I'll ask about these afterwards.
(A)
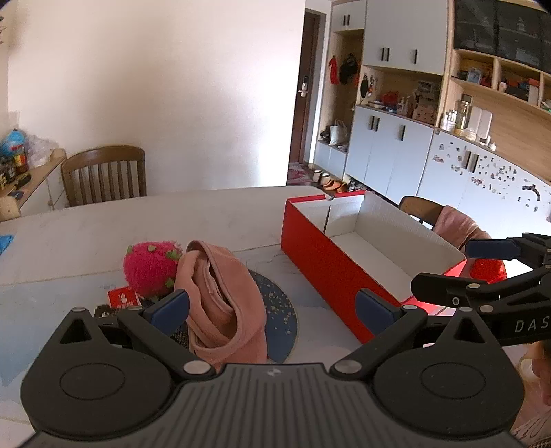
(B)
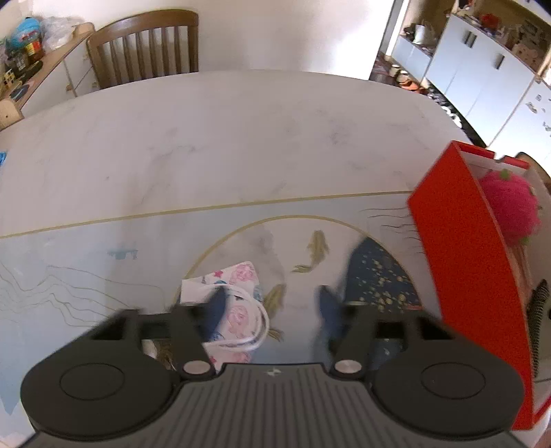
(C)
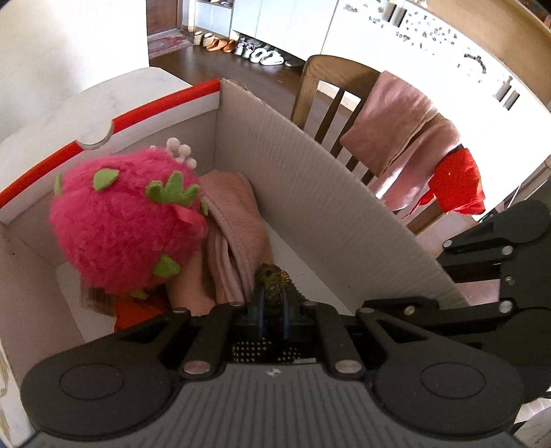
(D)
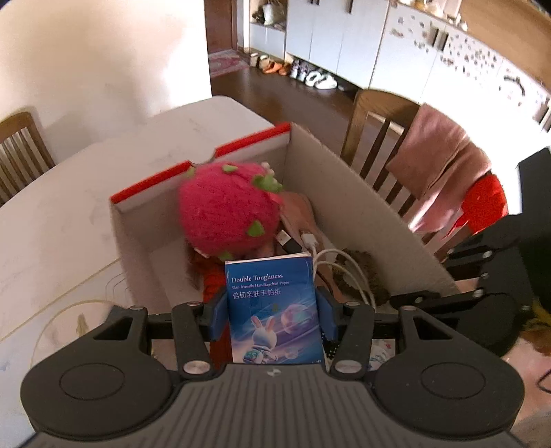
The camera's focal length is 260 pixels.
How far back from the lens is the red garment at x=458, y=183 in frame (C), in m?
0.377 meters
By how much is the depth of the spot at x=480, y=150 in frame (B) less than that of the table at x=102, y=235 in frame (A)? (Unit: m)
0.324 meters
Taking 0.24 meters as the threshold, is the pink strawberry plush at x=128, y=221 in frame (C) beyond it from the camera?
No
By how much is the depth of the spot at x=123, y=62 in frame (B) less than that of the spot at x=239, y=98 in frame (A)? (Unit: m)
0.537 meters
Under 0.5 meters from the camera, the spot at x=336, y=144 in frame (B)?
Yes
